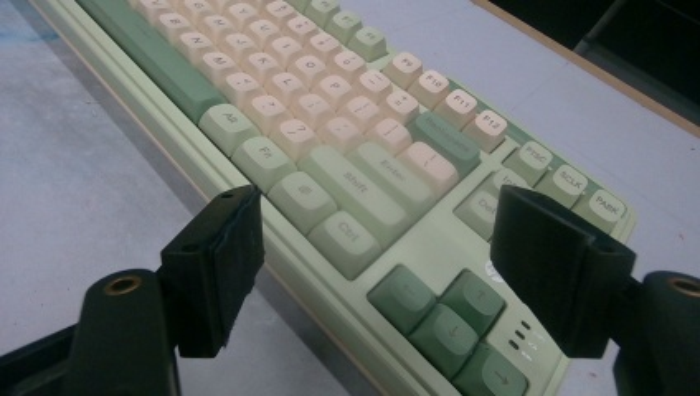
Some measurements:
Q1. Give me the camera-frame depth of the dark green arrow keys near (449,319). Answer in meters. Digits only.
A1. 0.119

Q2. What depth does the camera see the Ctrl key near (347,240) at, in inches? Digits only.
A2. 5.1

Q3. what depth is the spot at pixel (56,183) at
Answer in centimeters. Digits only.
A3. 14.3

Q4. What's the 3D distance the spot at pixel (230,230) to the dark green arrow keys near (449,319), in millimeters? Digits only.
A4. 80

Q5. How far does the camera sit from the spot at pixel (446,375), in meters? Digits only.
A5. 0.114

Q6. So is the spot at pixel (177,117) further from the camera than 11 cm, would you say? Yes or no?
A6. yes

